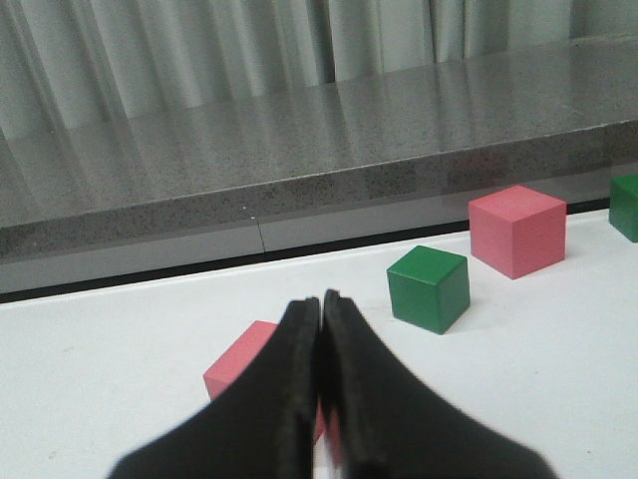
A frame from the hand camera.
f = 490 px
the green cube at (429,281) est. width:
3 inches.
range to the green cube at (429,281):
15 inches.
